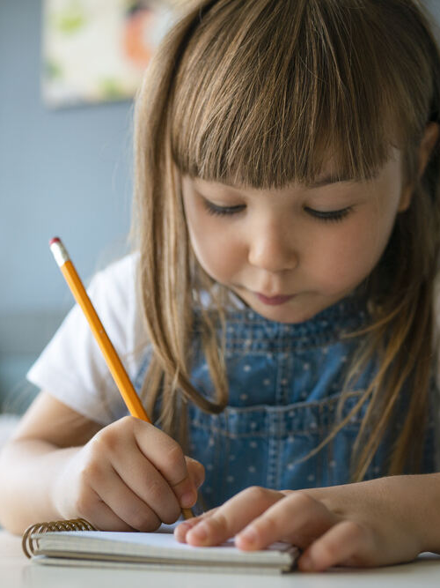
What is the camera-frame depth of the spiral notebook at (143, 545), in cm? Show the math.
Edge pixels: (22, 540), (299, 552)
Real span parallel to the image plane: about 16.4 cm
Span in pixels = sqrt((299 - 22)^2 + (552 - 540)^2) = 277 px
Focal length: about 780 px
Distance = focal length * real span / span in pixels = 780 * 16.4 / 277 = 46.2 cm
